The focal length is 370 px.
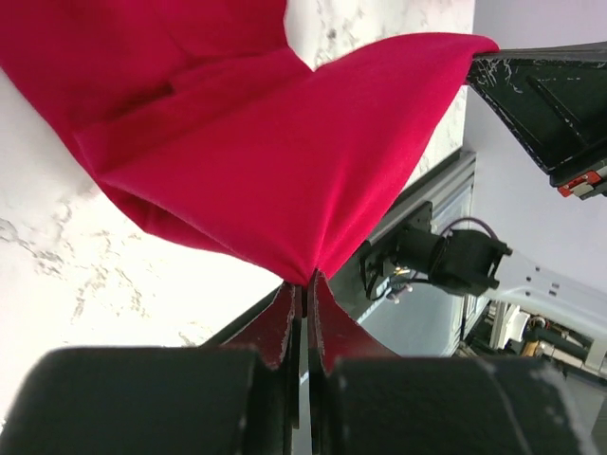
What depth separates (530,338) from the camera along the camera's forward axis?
1446 millimetres

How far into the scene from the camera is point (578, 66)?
7.37 inches

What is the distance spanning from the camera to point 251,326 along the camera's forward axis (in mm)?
87

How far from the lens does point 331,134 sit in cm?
16.9

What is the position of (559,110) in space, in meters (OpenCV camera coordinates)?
(0.138, -0.065, 0.202)

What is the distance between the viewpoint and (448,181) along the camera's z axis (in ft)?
2.221

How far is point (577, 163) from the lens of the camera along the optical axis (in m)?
0.203

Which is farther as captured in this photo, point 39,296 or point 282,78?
point 282,78

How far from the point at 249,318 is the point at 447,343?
796mm

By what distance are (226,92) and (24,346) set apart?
0.681 feet

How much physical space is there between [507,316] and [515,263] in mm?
1142

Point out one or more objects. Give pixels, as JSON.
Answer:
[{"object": "cloth", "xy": [285, 161]}]

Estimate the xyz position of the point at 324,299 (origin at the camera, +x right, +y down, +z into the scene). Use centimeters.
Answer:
(0.4, 2.0, 10.5)

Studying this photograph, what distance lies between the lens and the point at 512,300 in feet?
1.533

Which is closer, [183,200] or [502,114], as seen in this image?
[183,200]

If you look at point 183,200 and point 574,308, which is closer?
point 183,200

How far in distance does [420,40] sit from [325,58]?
16.4cm

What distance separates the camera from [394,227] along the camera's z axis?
0.553 metres
